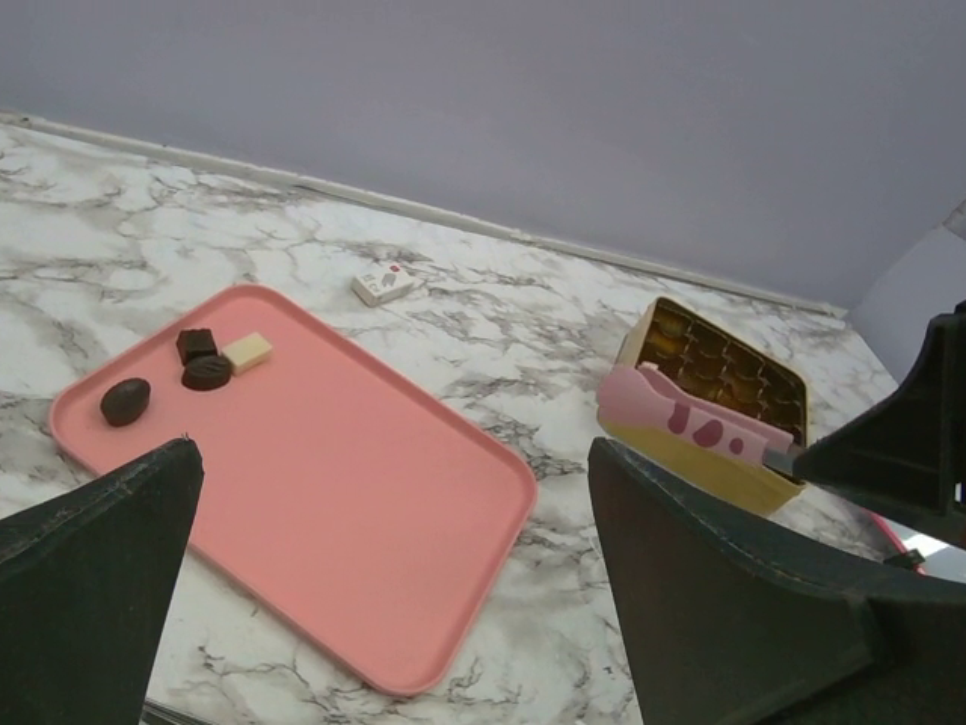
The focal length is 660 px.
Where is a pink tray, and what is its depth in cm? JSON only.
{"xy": [367, 499], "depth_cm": 46.9}
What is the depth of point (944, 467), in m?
0.322
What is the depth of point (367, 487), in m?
0.475
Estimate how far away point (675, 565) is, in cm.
10.0
